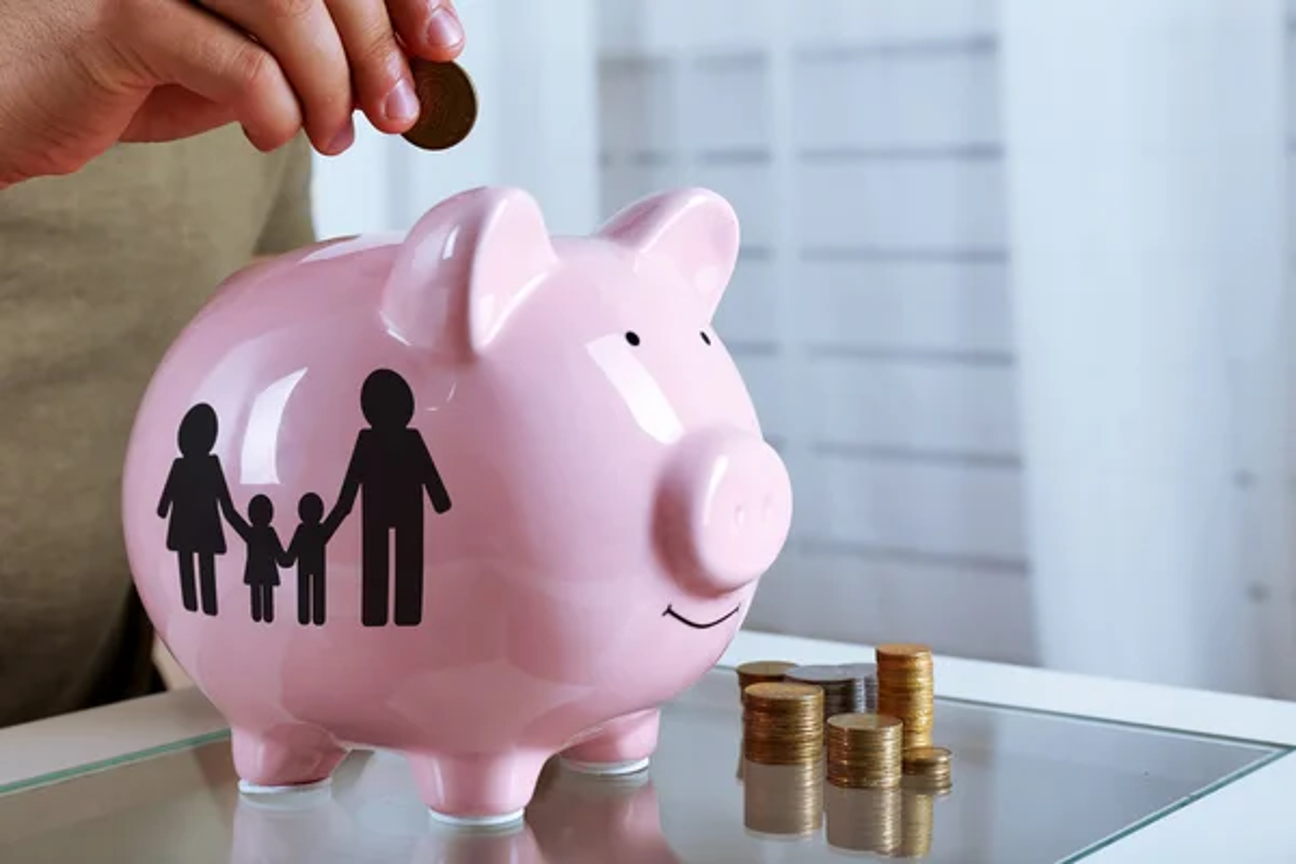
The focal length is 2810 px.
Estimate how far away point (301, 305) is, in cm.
76.6
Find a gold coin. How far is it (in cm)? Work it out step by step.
Pixel: (441, 104)
Edges: (441, 147), (443, 63)
Apparent size = √((443 - 441)² + (147 - 63)²) = 84 px
True size ≈ 2.5 cm
Depth = focal length · true size / apparent size = 2810 · 2.5 / 84 = 83.6 cm
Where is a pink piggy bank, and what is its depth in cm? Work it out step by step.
Pixel: (454, 493)
Edges: (163, 636), (733, 363)
Apparent size = √((733 - 163)² + (636 - 363)²) = 632 px
True size ≈ 16.9 cm
Depth = focal length · true size / apparent size = 2810 · 16.9 / 632 = 75.1 cm
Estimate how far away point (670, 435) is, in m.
0.755
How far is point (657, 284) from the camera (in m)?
0.789
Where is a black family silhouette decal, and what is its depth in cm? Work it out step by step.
Pixel: (366, 478)
Edges: (167, 536), (448, 497)
Apparent size = √((448 - 167)² + (536 - 497)²) = 284 px
True size ≈ 7.5 cm
Depth = focal length · true size / apparent size = 2810 · 7.5 / 284 = 74.2 cm
